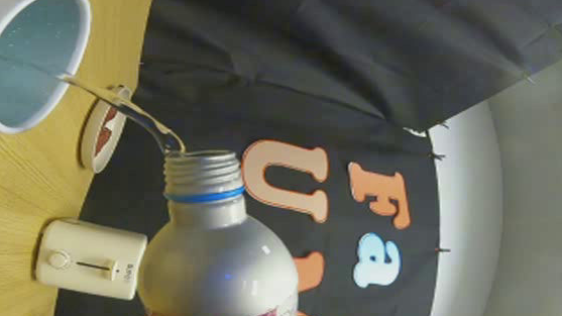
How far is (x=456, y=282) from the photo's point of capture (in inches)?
60.91

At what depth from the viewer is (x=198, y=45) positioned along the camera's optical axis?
2.782 ft

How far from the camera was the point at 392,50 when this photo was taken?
0.853 meters

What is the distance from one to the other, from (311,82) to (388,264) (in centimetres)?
70.3

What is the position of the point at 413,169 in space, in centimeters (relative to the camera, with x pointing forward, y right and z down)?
(119.7, 50.8, 3.2)

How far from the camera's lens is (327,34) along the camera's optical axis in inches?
32.32

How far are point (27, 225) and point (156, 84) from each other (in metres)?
0.660

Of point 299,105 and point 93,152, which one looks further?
point 299,105

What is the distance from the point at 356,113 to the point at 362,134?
0.086 meters

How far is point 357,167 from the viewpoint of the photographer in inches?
42.68

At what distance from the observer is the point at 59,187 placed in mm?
433

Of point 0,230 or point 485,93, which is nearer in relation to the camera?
point 0,230

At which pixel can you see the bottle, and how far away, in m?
[219, 283], 0.096 m

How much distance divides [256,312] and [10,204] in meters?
0.329

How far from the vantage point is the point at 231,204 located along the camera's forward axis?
4.27 inches

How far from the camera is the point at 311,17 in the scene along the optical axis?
77.0 cm

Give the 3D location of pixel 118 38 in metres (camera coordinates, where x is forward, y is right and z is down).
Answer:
(0.490, -0.264, -0.249)

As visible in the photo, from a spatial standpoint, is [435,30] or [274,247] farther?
[435,30]
